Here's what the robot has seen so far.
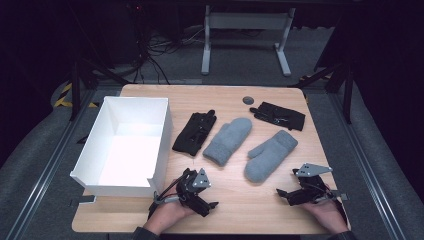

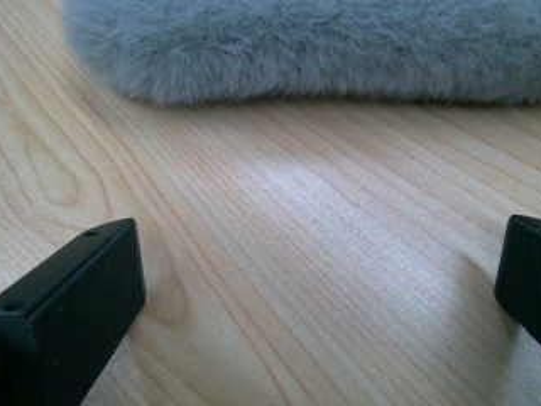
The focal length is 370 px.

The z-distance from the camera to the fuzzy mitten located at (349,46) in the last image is 0.108 m.
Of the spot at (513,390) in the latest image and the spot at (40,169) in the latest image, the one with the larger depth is the spot at (40,169) in the latest image.
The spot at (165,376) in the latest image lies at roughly 0.089 m from the camera.
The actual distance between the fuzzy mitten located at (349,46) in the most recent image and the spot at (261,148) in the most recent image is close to 0.041 m.
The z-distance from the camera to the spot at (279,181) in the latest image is 0.113 m.
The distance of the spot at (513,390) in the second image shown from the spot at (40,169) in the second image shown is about 0.145 m.
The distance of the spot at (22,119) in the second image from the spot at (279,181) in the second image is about 0.092 m.
